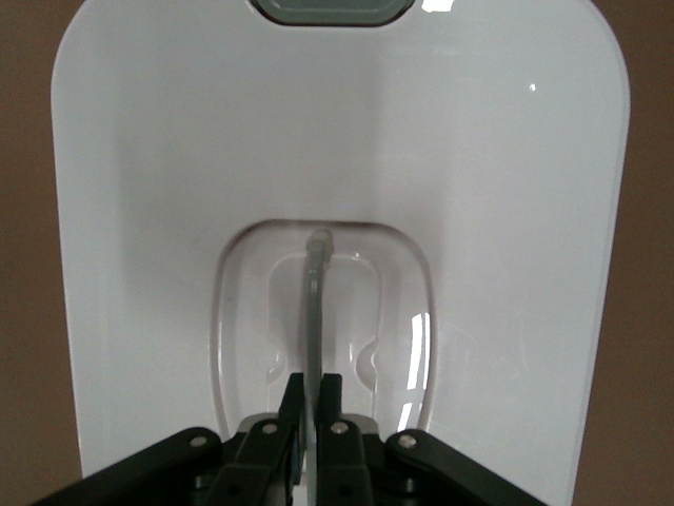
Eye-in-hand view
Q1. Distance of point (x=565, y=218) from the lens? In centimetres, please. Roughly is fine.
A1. 16 cm

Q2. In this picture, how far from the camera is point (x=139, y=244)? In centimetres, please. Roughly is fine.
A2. 17 cm

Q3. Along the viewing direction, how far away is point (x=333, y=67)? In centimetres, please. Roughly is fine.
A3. 15 cm

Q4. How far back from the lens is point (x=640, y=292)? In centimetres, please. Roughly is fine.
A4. 17 cm

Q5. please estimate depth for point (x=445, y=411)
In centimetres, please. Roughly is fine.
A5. 18 cm

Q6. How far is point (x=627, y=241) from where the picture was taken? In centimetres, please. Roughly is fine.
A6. 17 cm

